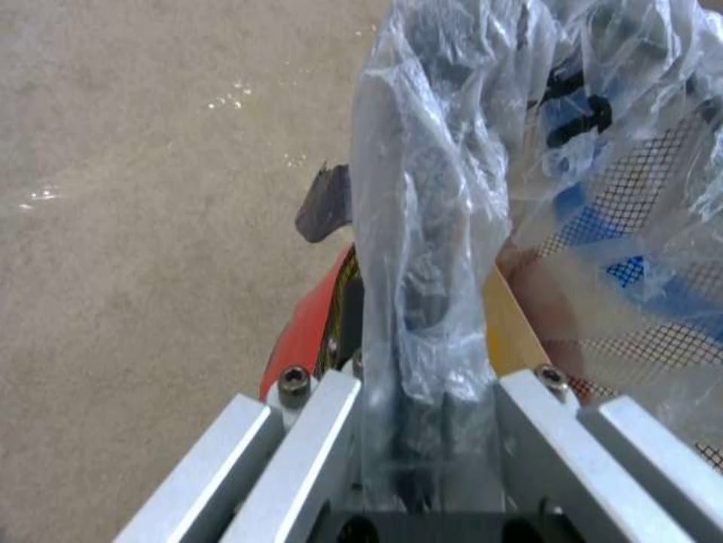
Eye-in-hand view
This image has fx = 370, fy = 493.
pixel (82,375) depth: 397 mm
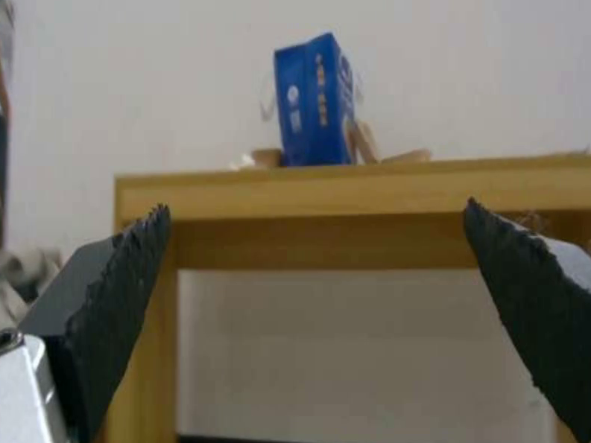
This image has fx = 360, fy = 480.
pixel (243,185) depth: 1111 mm
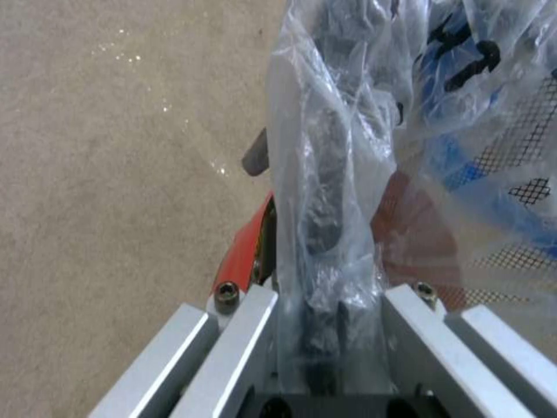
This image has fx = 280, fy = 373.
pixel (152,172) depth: 509 mm
